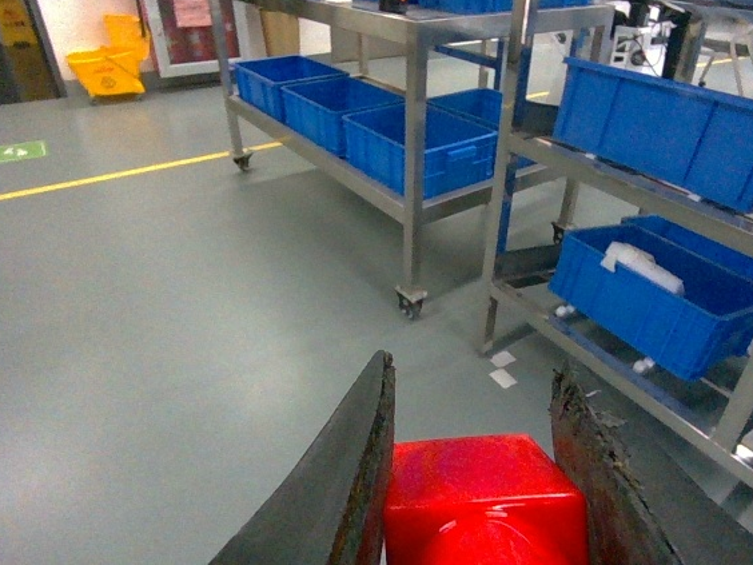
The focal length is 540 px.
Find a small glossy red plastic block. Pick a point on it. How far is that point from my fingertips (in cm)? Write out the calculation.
Where the fingertips would meet: at (464, 379), depth: about 10.1 cm
Small glossy red plastic block: at (485, 498), depth: about 8.3 cm
Forward = object depth - fingertip depth = 8.3 - 10.1 = -1.8 cm
Right of the fingertips: about 0.2 cm
Down from the fingertips: about 1.4 cm
Straight-line distance = sqrt(forward^2 + right^2 + down^2) = sqrt((-1.8)^2 + 0.2^2 + 1.4^2) = 2.3 cm
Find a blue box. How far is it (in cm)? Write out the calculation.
Pixel: (746, 154)
Edges: (684, 188), (707, 89)
Size in pixels = sqrt((707 - 684)^2 + (188 - 89)^2) = 102 px
Actual size: about 17.3 cm
Depth = focal length * actual size / size in pixels = 540 * 17.3 / 102 = 91.6 cm
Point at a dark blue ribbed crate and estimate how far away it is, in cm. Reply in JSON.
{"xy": [257, 76], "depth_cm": 220.1}
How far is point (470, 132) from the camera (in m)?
1.78
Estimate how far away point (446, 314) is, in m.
1.75
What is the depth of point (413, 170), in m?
1.45
